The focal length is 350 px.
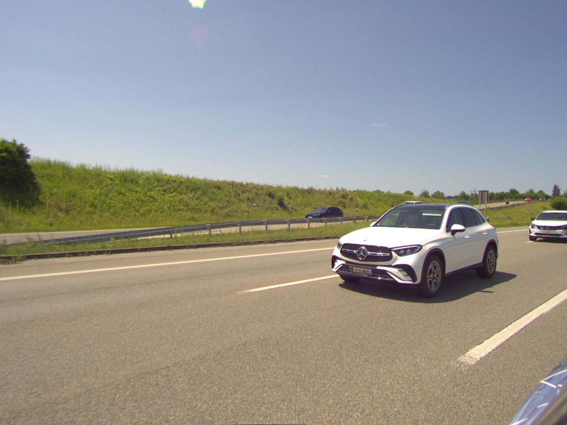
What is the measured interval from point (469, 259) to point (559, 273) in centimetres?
351

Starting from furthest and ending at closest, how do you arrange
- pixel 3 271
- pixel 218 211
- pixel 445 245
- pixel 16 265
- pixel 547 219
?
1. pixel 218 211
2. pixel 547 219
3. pixel 16 265
4. pixel 3 271
5. pixel 445 245

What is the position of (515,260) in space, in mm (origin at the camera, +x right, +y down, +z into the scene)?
(7031, 1412, 10992)

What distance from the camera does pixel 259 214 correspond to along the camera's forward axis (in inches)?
1416

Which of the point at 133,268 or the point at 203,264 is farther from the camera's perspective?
the point at 203,264

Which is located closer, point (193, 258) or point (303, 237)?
point (193, 258)

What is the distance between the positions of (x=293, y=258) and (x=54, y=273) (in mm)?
6338

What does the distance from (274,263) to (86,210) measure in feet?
65.5

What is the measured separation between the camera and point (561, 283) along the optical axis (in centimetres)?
753

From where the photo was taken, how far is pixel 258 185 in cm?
4192

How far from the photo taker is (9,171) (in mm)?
22295

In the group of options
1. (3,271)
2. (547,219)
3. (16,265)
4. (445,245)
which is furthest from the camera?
(547,219)

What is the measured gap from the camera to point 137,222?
25.5 metres

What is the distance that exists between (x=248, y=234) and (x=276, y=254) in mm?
7019

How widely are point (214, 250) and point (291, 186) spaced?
35.3 m

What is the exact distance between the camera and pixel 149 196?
2926cm

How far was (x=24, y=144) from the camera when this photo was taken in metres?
23.3

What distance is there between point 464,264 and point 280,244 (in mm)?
8798

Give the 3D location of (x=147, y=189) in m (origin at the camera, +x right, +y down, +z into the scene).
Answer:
(-11.85, -1.95, 30.08)

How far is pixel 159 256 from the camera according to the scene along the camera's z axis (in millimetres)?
10743

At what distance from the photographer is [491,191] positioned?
5198 cm

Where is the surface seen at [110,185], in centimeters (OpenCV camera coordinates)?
(-1396, -211, 2787)

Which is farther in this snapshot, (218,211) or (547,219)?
(218,211)
